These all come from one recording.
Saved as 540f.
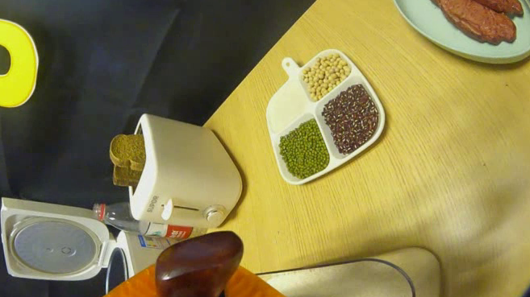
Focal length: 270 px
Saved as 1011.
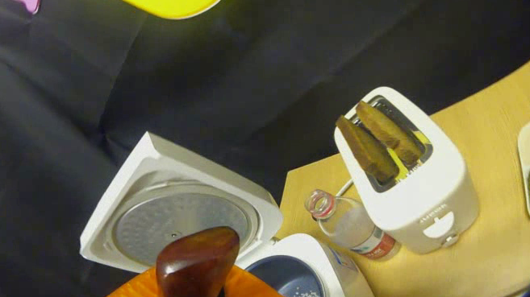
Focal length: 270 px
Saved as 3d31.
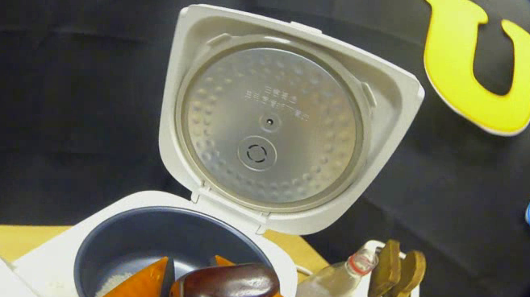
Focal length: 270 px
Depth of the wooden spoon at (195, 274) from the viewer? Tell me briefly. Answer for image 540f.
I'd estimate 7.6 cm.
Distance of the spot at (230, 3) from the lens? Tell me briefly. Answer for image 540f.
Somewhere near 43.4 cm.
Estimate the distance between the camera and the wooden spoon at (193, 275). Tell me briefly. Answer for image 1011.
Estimated at 7.6 cm.
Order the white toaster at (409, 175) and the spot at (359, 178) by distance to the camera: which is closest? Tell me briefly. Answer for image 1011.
The white toaster at (409, 175) is closer to the camera.
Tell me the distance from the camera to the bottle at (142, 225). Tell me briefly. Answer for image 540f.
Roughly 37.3 cm from the viewpoint.
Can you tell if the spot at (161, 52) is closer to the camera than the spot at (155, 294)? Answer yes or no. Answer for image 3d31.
no
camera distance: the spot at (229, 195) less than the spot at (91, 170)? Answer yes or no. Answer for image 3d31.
yes
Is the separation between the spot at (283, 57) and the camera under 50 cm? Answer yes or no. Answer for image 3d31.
yes
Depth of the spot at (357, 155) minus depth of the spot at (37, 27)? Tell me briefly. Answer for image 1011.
Close to -7.2 cm.
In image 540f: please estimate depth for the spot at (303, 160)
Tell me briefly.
Roughly 33.3 cm from the viewpoint.
